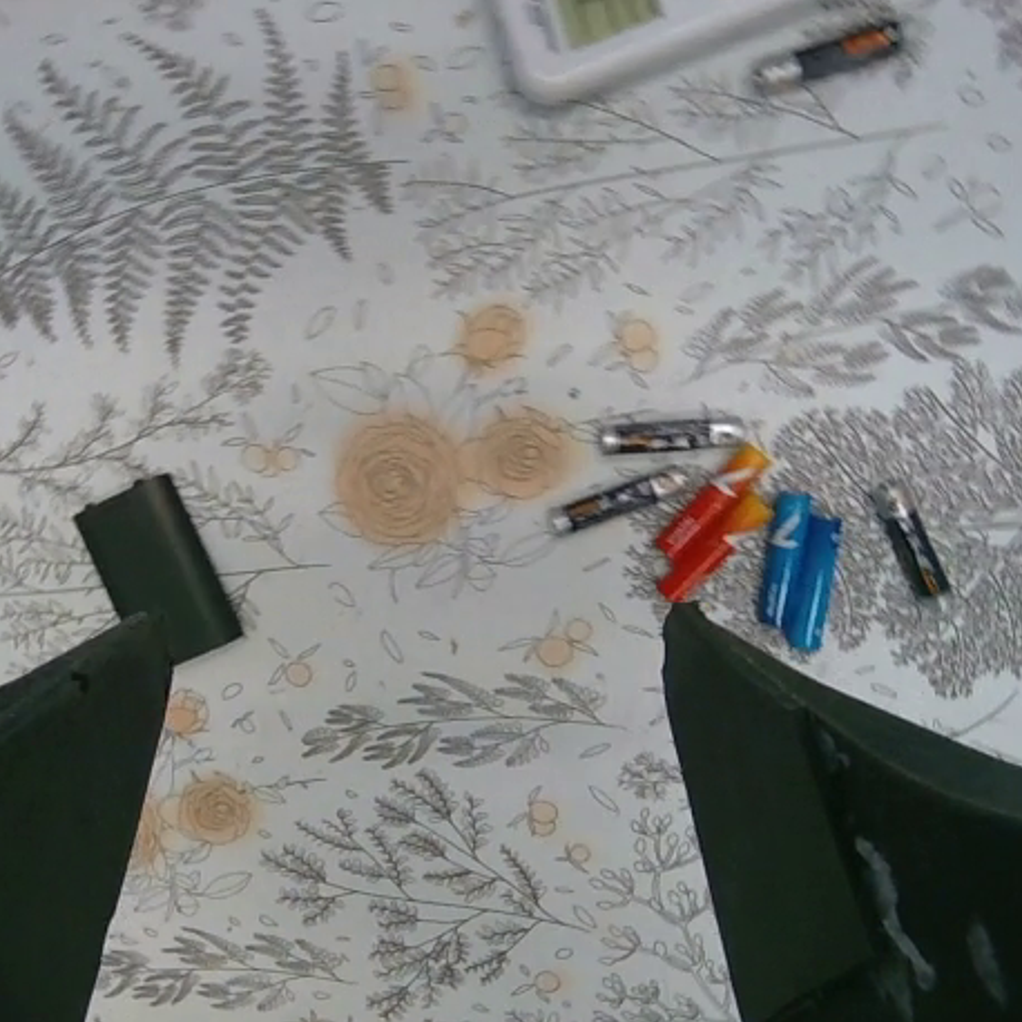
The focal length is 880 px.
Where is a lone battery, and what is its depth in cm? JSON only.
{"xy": [835, 59], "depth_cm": 24.7}
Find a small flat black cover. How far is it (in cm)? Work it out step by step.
Pixel: (159, 561)
Edge pixels: (119, 494), (198, 654)
Apparent size = sqrt((198 - 119)^2 + (654 - 494)^2) = 178 px
Actual size: about 6.0 cm
Distance = focal length * actual size / apparent size = 880 * 6.0 / 178 = 29.7 cm
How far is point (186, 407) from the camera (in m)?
0.29
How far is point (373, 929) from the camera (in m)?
0.33
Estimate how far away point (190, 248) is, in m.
0.28
